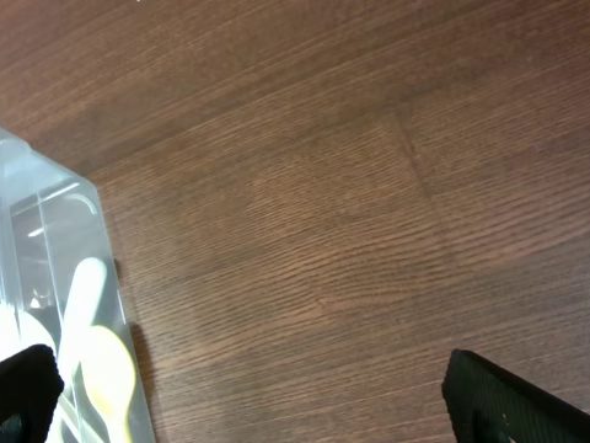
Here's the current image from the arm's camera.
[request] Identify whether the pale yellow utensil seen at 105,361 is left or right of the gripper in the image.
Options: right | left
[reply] left
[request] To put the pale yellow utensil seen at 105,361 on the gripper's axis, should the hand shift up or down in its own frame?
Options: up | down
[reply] down
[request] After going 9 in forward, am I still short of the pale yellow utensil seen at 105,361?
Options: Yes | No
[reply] No
